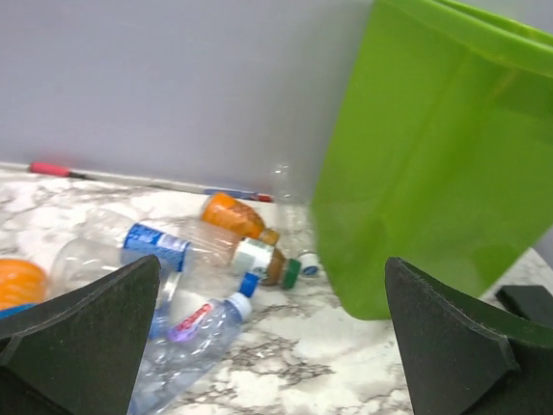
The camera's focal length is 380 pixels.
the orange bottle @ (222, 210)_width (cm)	4.2
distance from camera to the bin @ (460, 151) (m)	0.357
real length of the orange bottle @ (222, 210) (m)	0.110
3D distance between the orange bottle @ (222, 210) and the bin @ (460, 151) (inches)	12.7
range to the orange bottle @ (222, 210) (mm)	541
